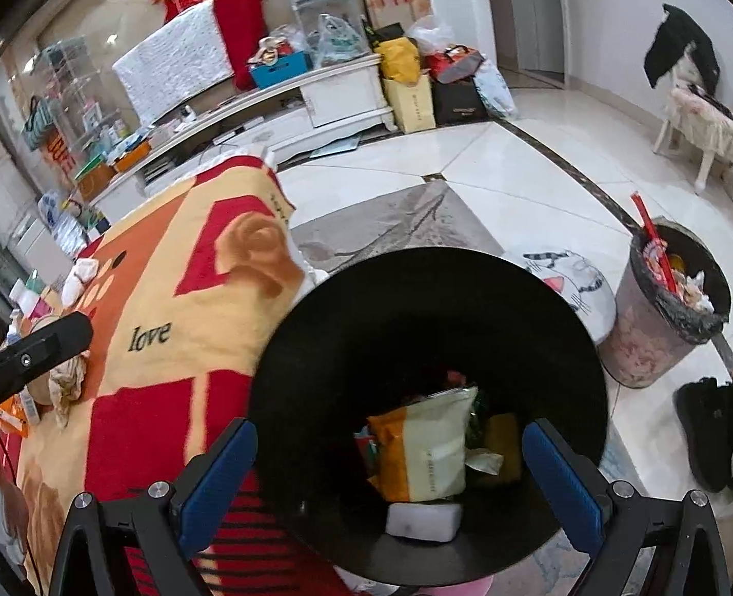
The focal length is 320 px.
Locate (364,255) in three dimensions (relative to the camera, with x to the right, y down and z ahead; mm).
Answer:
(-5, -127, 950)

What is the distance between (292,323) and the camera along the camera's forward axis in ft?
0.649

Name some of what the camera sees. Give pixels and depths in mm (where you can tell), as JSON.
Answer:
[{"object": "cat-face stool", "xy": [572, 281], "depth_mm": 523}, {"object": "white block", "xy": [423, 522], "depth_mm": 205}, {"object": "black bin", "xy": [331, 337], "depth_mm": 222}, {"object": "grey trash can", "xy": [665, 322]}, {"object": "blanket-covered table", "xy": [177, 296], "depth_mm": 230}]

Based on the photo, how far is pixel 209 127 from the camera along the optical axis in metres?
1.537

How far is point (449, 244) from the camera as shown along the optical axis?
901 millimetres

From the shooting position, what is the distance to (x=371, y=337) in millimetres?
241

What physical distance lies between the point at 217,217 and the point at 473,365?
0.953 feet

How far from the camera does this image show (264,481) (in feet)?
0.448

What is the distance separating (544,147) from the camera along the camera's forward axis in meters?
1.233

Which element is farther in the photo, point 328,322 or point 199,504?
point 328,322

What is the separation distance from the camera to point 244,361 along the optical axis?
0.603ft

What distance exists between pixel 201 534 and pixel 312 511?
12.1cm

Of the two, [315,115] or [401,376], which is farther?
[315,115]

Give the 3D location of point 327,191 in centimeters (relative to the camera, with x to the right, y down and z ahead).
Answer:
(-17.1, -45.8, 129.7)

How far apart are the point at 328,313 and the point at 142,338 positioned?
159mm

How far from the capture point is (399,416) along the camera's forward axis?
0.874 ft

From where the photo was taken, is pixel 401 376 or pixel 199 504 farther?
pixel 401 376

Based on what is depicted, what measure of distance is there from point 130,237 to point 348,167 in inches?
46.97
